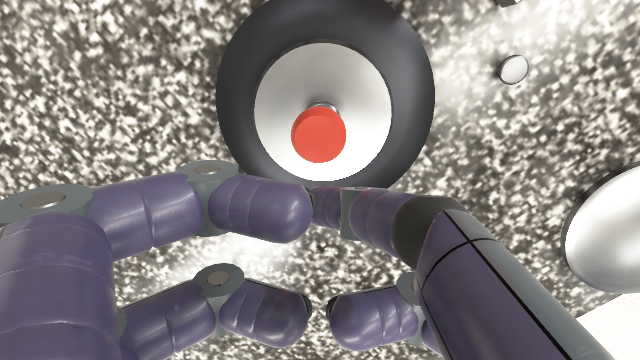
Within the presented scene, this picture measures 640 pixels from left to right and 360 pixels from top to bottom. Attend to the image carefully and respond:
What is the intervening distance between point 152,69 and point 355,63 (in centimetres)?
18.6

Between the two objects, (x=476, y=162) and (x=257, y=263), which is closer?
(x=476, y=162)

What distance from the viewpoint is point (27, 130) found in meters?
0.32

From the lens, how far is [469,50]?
0.897 ft

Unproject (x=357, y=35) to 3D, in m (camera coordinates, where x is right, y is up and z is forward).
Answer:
(0.029, 0.112, 0.249)

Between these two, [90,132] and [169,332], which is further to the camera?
[90,132]

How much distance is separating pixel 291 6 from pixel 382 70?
0.09m

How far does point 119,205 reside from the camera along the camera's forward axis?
84mm

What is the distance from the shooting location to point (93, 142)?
31.6 cm

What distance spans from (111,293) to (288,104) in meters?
0.20

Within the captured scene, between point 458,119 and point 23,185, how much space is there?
443 mm

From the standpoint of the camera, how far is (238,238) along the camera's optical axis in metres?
0.35

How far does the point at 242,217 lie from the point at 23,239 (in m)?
0.05

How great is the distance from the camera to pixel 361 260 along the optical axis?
13.86 inches

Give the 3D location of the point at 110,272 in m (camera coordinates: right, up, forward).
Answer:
(-0.045, -0.020, 0.069)

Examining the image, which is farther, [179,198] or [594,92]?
[594,92]

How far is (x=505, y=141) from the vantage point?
0.30m

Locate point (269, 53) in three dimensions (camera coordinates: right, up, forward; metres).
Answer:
(-0.040, 0.101, 0.256)

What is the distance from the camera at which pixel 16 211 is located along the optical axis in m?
0.07

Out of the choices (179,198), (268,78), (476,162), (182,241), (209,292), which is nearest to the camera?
(179,198)

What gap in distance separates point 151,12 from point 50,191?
24.9cm

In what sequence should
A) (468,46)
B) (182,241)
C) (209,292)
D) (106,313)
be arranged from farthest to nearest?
1. (182,241)
2. (468,46)
3. (209,292)
4. (106,313)

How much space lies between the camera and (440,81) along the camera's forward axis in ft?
0.93
